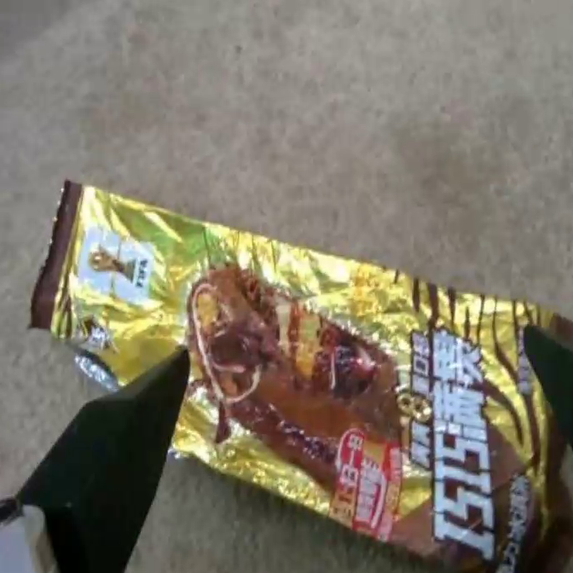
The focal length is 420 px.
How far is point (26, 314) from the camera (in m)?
0.19
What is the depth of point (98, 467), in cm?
7.9
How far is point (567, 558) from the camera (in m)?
0.12
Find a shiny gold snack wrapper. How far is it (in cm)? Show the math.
Location: (372, 393)
Opposite edges: (32, 319), (560, 460)
Size in pixels = sqrt((560 - 32)^2 + (460 - 319)^2) = 547 px
True size: about 20.1 cm
Depth = focal length * true size / size in pixels = 420 * 20.1 / 547 = 15.4 cm
